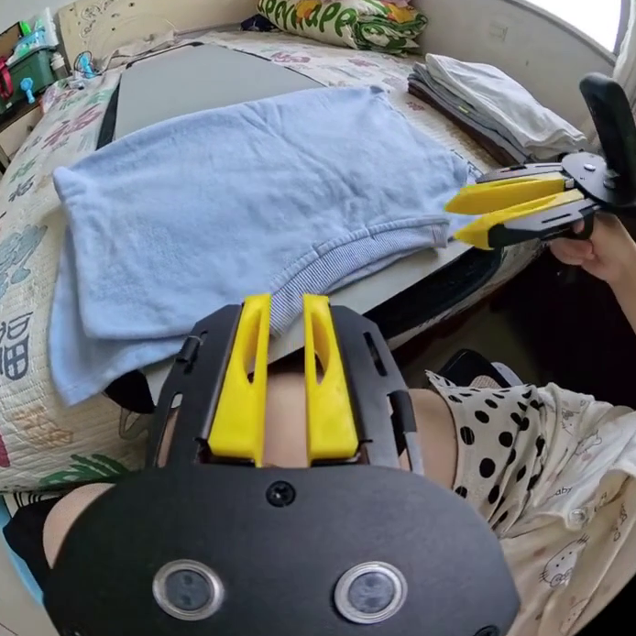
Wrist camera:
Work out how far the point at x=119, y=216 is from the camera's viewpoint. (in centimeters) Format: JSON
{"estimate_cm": 29.5}

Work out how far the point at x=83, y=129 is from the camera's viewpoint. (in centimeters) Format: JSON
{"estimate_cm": 46.2}

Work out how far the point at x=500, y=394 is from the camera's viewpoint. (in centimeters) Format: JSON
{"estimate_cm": 30.9}

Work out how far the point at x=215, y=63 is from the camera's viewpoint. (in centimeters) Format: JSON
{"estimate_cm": 66.6}

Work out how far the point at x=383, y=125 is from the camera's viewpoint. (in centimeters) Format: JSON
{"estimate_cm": 46.7}

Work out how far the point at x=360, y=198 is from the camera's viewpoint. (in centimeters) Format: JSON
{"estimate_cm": 35.9}

